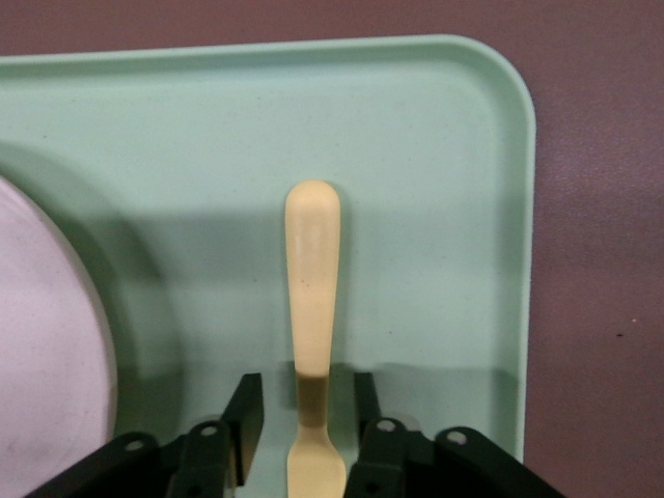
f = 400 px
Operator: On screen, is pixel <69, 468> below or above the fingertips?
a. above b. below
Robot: b
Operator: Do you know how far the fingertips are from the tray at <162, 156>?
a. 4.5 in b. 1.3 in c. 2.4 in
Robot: a
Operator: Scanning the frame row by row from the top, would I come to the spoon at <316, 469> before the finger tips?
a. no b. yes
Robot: a
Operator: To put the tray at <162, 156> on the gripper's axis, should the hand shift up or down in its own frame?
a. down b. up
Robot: b
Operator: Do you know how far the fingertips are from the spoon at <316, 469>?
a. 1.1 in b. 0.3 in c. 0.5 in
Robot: a
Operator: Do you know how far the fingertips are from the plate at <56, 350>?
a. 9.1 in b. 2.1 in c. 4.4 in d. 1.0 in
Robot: c
